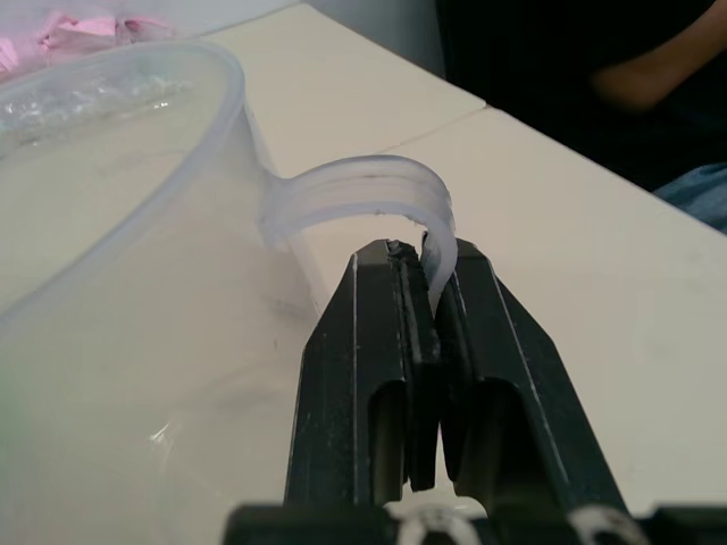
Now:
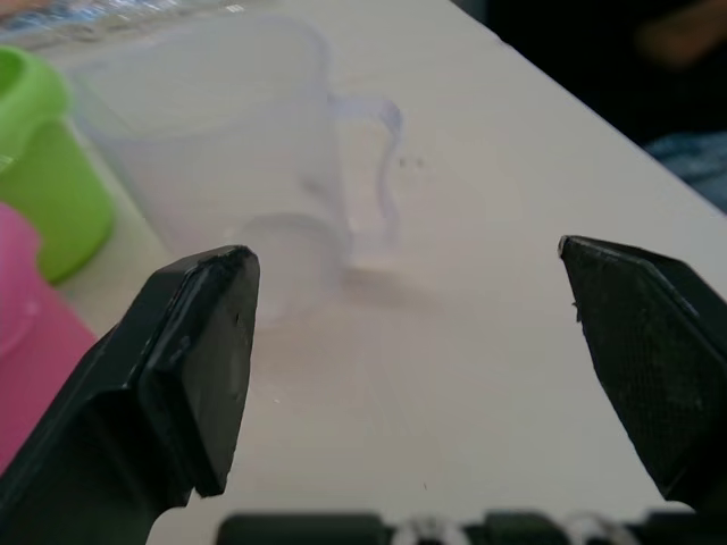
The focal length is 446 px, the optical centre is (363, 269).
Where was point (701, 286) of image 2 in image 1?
on the gripper
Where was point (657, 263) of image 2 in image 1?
on the gripper
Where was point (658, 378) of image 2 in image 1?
on the gripper
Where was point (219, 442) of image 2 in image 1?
on the gripper
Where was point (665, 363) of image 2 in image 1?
on the gripper
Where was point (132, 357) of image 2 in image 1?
on the gripper
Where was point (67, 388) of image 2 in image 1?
on the gripper
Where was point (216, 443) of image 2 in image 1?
on the gripper
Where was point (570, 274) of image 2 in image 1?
on the gripper
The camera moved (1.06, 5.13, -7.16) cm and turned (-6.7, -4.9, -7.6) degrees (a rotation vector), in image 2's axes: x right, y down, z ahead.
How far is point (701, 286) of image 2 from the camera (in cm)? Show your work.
Same point in image 1: it moves with the camera, so can't triangulate
Estimated depth: about 6.6 cm
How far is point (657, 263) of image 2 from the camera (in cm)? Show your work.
Same point in image 1: it moves with the camera, so can't triangulate
Estimated depth: about 7.0 cm
